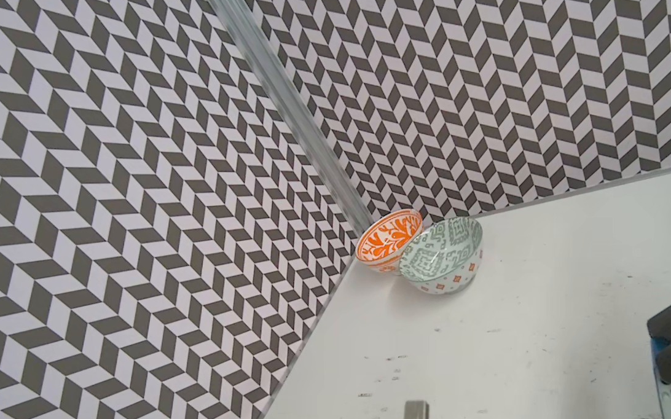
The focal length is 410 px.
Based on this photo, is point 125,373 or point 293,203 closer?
point 125,373

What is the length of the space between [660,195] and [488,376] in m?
0.286

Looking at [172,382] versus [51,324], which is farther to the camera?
[172,382]

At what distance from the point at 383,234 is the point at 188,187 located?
0.914 feet

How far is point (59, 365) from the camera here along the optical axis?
1.399 ft

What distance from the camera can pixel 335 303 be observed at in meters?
0.641

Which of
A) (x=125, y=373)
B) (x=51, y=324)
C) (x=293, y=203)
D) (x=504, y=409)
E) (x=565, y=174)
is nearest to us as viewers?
(x=504, y=409)

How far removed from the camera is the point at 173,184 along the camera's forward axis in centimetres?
56.1

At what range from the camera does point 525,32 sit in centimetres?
53.8

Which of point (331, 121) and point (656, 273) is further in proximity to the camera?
point (331, 121)

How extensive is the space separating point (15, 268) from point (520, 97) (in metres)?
0.610

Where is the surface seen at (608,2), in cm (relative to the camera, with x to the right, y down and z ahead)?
(32.0, -22.5, 48.5)

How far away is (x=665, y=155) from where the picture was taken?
0.526 meters

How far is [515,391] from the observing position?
0.352m

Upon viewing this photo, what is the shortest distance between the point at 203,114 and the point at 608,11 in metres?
0.522

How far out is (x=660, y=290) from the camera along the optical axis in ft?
1.136

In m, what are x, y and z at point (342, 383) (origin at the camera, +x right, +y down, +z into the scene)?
(0.011, 0.206, 0.495)

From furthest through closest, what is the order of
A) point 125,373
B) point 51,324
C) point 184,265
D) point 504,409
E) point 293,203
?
point 293,203, point 184,265, point 125,373, point 51,324, point 504,409

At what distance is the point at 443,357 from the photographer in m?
0.436

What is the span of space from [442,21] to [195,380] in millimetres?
539

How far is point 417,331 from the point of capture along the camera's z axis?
1.610ft

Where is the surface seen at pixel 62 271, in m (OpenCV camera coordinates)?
(-0.270, 0.064, 0.452)

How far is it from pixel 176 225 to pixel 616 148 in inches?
23.54
